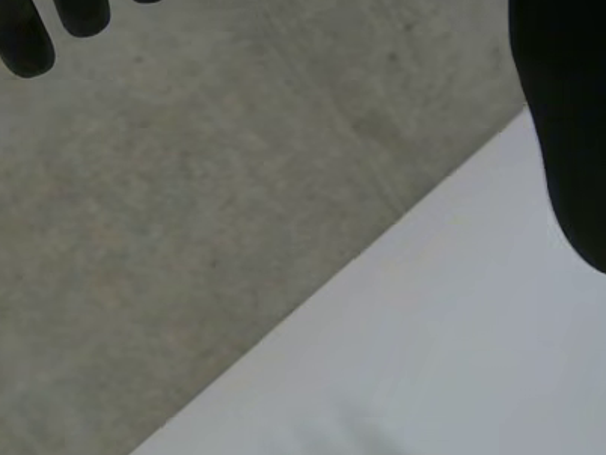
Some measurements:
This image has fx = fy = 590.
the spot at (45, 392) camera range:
23.4 inches
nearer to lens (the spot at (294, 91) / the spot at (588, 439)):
the spot at (588, 439)
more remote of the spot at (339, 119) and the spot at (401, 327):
the spot at (339, 119)
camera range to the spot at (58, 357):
23.5 inches
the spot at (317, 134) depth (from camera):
26.1 inches
